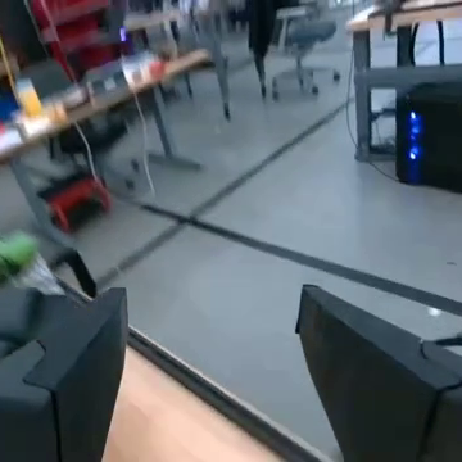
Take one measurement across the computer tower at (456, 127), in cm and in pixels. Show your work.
True size ≈ 52.3 cm
Edge pixels: (452, 190), (460, 83)
Size in the image = √((460 - 452)² + (190 - 83)²) = 107 px
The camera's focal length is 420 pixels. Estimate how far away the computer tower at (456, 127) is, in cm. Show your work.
Depth = focal length × true size / size in the image = 420 × 52.3 / 107 = 205.3 cm
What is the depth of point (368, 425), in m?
0.074
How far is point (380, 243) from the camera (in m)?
1.923
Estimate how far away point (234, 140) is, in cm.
344.1
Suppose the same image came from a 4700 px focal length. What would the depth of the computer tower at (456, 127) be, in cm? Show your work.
Depth = focal length × true size / size in the image = 4700 × 52.3 / 107 = 2297.3 cm
